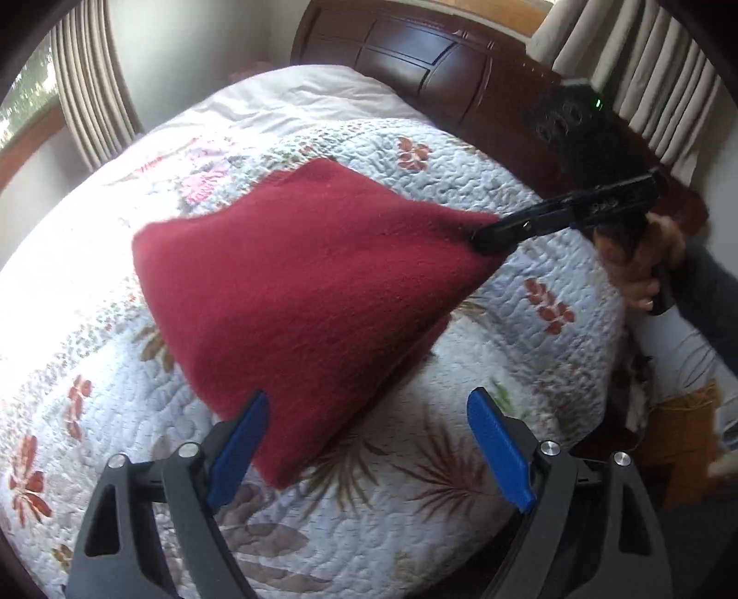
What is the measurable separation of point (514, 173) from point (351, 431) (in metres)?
0.901

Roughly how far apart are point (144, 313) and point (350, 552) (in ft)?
1.154

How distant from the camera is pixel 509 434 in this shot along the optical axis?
82mm

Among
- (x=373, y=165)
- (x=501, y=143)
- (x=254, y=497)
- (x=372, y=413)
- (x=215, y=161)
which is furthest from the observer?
(x=501, y=143)

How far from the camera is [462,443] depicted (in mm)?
243

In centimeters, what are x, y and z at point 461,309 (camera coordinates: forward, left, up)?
(39.1, -13.1, 0.8)

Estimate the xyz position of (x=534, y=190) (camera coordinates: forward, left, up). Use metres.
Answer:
(0.731, -0.526, 0.396)

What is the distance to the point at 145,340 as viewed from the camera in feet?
0.753

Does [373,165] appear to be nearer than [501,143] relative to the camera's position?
Yes

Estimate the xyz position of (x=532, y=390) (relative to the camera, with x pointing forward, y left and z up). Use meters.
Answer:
(0.369, -0.246, -0.113)

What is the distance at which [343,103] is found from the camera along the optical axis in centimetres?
69.8

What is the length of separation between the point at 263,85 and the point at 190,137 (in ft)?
1.024

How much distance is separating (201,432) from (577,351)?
19.37 inches

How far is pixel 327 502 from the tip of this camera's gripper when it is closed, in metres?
0.130

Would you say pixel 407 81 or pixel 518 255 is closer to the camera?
pixel 518 255

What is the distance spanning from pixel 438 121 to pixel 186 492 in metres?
1.077

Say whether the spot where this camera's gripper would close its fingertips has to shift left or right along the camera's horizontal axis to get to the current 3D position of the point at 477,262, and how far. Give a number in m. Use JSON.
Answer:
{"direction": "right", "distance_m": 0.072}

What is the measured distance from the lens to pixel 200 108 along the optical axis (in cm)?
69.5

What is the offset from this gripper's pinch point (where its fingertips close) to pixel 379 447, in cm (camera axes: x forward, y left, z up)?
(9.1, -1.0, -7.6)

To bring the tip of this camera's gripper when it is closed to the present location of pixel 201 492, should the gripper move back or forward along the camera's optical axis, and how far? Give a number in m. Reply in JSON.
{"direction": "back", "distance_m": 0.075}

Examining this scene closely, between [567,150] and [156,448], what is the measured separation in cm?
41.0

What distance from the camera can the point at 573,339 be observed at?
1.181 feet

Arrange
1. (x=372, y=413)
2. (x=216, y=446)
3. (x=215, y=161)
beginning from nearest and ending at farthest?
(x=216, y=446) < (x=372, y=413) < (x=215, y=161)

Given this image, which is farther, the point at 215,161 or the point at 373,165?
the point at 215,161

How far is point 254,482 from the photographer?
7.01 inches

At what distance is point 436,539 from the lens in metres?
0.193

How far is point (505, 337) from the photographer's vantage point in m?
0.391
